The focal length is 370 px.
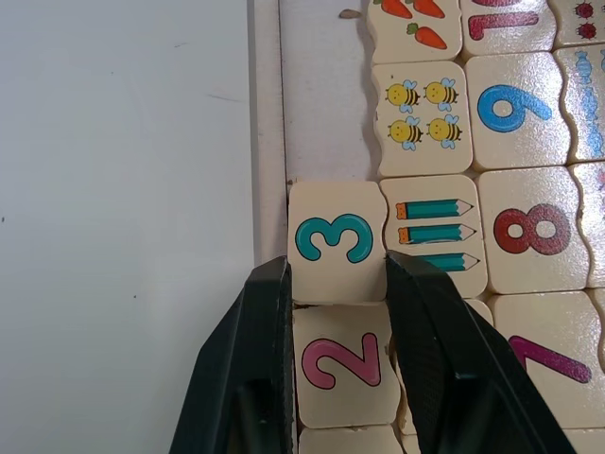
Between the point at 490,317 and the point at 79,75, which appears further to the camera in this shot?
the point at 79,75

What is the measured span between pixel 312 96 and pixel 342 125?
0.044ft

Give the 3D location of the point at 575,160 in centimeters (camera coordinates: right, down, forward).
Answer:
(7.9, -1.9, 10.7)

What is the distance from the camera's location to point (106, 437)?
0.11 metres

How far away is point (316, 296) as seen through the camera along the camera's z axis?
96 millimetres

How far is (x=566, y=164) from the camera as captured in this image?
0.11 metres

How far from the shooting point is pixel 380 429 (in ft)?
0.33

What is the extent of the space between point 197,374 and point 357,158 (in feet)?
0.25

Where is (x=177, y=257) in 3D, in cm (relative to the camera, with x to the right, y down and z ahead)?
(-3.8, 0.9, 11.2)

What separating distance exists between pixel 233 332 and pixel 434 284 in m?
0.04

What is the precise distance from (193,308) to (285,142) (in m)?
0.06

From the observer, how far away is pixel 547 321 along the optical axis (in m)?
0.10

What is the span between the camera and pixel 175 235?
0.11 meters

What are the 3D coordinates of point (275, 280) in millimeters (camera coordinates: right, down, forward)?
(-6, 12, 80)

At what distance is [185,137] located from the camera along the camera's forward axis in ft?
0.39

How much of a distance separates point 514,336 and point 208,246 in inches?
3.56

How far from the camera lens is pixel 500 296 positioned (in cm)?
10.3

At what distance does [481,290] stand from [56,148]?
13.9 centimetres

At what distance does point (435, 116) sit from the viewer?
11.2 cm
